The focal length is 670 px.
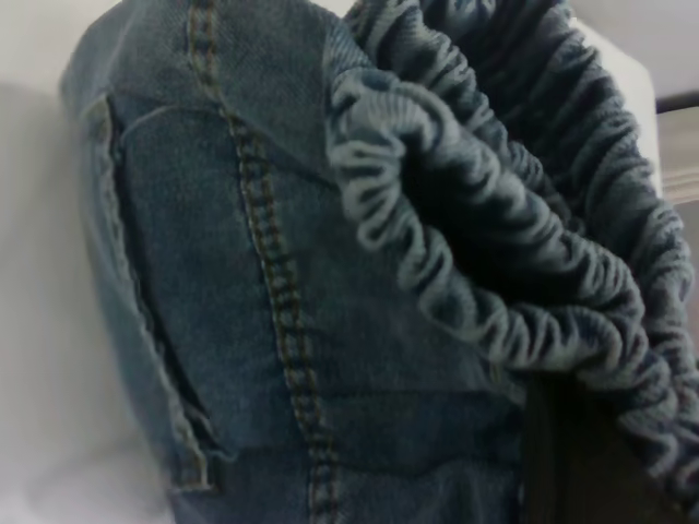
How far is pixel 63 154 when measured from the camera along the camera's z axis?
31.8cm

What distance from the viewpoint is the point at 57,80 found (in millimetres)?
319

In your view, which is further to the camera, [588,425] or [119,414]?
[119,414]

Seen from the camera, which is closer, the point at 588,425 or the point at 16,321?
the point at 588,425

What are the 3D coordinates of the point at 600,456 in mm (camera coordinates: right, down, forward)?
(35, 27, 97)

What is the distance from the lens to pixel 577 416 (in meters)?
0.108

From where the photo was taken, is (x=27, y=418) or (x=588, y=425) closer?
(x=588, y=425)

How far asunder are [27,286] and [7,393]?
47 millimetres

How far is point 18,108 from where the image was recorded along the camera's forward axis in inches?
11.99

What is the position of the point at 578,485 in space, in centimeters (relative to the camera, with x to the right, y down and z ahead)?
(2.9, 2.8, 8.9)

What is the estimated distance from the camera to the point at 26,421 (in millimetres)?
293

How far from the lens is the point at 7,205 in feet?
0.975

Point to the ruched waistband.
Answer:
(482, 251)

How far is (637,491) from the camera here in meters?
0.092

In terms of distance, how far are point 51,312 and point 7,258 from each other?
3.1 cm

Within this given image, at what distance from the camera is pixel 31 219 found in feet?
0.996

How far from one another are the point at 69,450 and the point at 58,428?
11mm

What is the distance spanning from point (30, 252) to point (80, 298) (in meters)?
0.031
